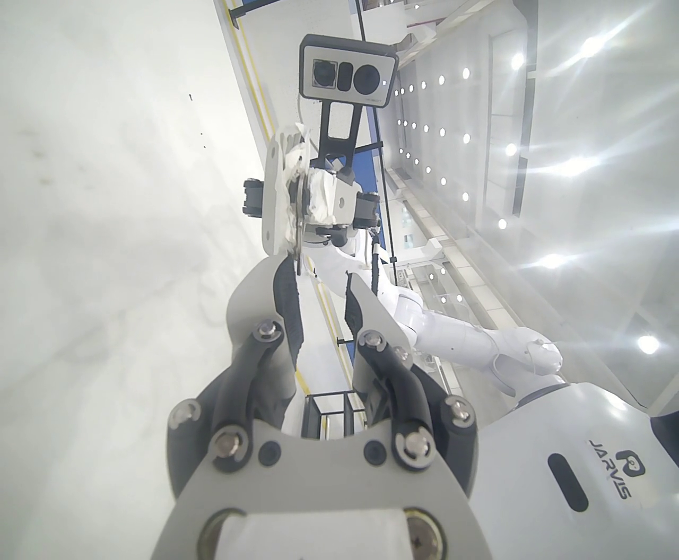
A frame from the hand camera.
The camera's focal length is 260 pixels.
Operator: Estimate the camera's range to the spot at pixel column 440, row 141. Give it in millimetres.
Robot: 5740 mm
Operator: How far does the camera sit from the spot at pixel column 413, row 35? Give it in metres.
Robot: 4.414 m
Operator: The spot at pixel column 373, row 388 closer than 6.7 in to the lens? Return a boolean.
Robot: true
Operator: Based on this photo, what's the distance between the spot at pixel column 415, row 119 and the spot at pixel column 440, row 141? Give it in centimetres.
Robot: 109.5 cm
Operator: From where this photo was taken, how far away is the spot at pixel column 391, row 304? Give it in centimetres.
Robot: 47.6 cm
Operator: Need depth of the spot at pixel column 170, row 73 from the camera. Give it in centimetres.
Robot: 28.5 cm
